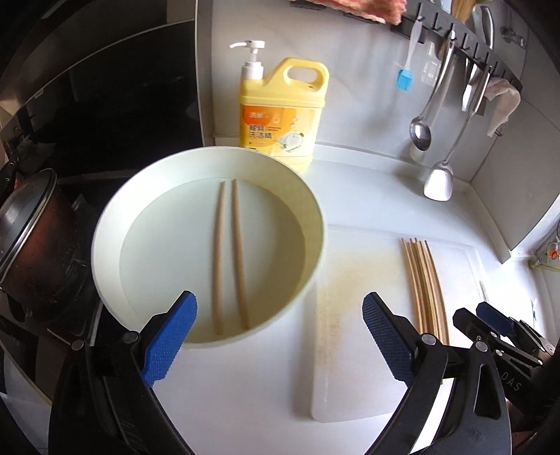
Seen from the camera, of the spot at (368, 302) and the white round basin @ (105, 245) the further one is the white round basin @ (105, 245).
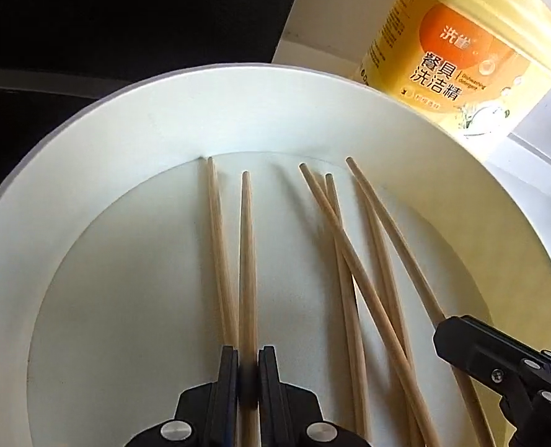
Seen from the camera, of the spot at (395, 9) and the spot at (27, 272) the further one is the spot at (395, 9).
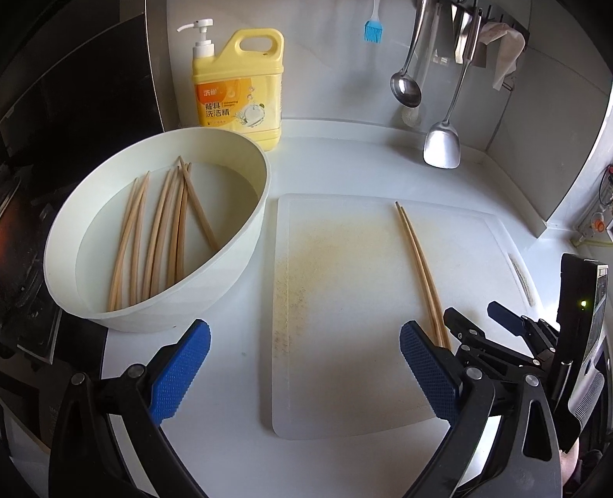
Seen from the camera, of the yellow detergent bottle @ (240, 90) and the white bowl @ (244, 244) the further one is the yellow detergent bottle.
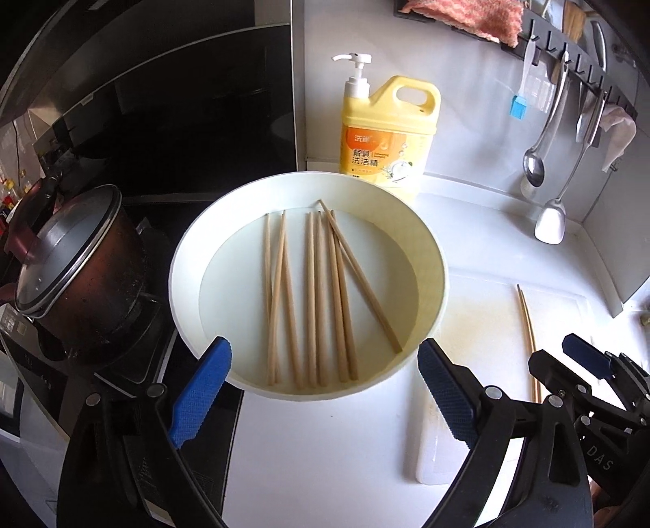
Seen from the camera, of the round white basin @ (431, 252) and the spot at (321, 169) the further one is the spot at (321, 169).
